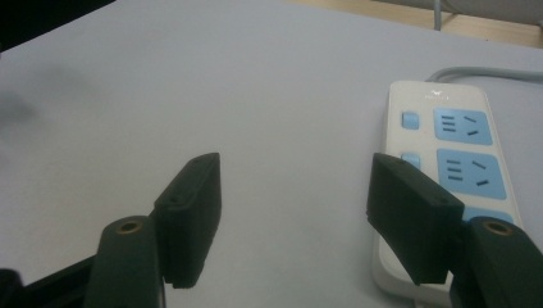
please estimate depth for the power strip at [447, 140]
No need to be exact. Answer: That's 19 centimetres.
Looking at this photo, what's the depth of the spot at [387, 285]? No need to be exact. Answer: Maybe 15 centimetres.
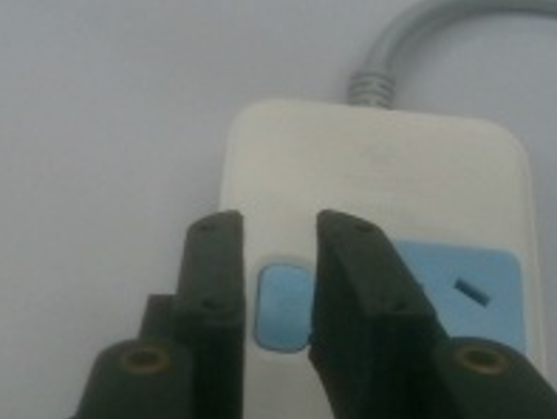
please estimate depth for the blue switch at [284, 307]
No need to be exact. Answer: That's 13 centimetres.
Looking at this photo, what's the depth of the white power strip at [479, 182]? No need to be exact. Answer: Maybe 15 centimetres.
